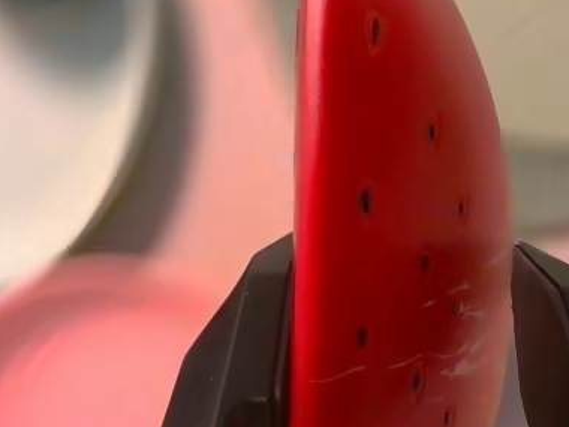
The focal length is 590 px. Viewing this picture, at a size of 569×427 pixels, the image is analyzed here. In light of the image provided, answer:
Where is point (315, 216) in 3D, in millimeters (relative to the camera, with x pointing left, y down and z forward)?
(-4, 0, 76)

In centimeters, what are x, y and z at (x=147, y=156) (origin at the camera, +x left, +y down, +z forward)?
(4.9, -2.0, 22.1)

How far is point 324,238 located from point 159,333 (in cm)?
15.7

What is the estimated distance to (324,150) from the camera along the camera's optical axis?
2.96 inches

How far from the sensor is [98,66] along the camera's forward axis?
0.227 m

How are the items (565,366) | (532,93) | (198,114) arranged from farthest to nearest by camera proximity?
(198,114), (532,93), (565,366)

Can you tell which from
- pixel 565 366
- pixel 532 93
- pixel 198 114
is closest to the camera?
pixel 565 366

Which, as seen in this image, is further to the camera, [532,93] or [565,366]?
[532,93]

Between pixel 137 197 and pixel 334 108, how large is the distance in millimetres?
159

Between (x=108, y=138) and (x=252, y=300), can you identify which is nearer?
(x=252, y=300)

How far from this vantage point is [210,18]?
206 millimetres

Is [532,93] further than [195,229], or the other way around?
[195,229]

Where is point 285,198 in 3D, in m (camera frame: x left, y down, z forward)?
(-0.001, -0.005, 0.194)

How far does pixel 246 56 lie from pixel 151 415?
134 millimetres

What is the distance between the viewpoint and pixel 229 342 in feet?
0.297

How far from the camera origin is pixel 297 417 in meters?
0.080

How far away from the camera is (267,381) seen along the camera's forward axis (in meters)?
0.081

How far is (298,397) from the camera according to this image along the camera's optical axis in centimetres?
8.0

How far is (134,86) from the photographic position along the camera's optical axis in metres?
0.218

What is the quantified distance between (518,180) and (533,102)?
0.071 feet

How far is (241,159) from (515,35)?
9.4 centimetres

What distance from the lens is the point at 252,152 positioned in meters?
0.200

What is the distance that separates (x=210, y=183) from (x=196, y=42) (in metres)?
0.048
